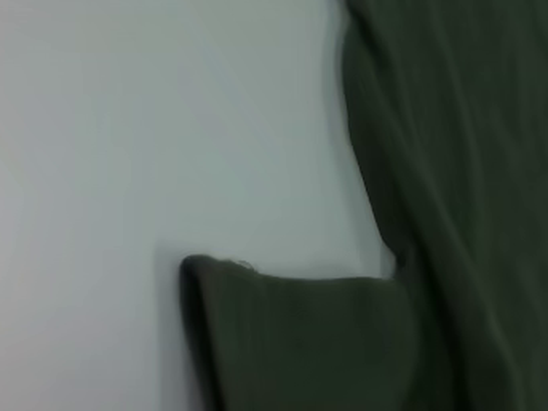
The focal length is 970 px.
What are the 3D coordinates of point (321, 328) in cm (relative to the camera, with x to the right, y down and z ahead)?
(1.3, 3.2, 25.7)

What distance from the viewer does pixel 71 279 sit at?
0.670 ft

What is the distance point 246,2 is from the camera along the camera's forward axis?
0.325m

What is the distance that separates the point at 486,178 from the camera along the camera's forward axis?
1.255ft

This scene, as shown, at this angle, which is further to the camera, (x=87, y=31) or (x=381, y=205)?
(x=381, y=205)

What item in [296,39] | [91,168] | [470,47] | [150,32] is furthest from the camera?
[470,47]

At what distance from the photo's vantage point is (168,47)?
0.277m

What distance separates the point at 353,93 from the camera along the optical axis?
0.341m

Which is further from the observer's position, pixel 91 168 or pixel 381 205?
pixel 381 205

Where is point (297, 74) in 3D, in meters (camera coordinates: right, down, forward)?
(0.008, -0.044, 0.323)

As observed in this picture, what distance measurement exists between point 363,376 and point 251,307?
0.130ft

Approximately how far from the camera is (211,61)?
11.40 inches

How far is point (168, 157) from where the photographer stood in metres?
0.250

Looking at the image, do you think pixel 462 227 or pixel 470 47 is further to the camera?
pixel 470 47

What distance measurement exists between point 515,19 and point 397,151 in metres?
0.225

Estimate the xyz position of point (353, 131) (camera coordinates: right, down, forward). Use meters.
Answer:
(0.027, -0.025, 0.327)

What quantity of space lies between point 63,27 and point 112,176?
4.4cm

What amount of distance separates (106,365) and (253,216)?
76 millimetres

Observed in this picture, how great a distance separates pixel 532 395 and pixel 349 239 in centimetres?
7.8

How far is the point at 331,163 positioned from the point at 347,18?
0.092m

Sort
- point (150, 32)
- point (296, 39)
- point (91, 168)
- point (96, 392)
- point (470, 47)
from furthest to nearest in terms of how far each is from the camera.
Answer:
point (470, 47) → point (296, 39) → point (150, 32) → point (91, 168) → point (96, 392)

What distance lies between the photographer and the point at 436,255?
300mm

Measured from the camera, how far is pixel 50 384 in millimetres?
187
